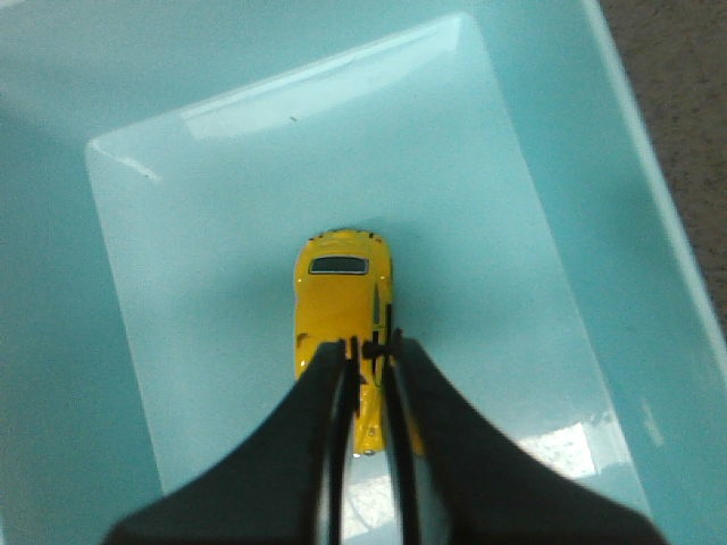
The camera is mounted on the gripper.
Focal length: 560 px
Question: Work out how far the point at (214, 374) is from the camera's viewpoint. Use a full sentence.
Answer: The distance from the camera to the point at (214, 374) is 10.9 inches.

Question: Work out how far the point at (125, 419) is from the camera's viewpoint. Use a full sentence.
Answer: The distance from the camera to the point at (125, 419) is 10.3 inches.

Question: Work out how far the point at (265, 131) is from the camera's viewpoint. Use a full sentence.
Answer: The distance from the camera to the point at (265, 131) is 11.4 inches.

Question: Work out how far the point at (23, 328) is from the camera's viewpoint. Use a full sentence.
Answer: The distance from the camera to the point at (23, 328) is 8.5 inches.

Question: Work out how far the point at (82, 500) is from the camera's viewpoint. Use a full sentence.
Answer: The distance from the camera to the point at (82, 500) is 8.6 inches.

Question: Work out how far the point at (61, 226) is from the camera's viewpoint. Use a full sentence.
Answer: The distance from the camera to the point at (61, 226) is 10.2 inches.

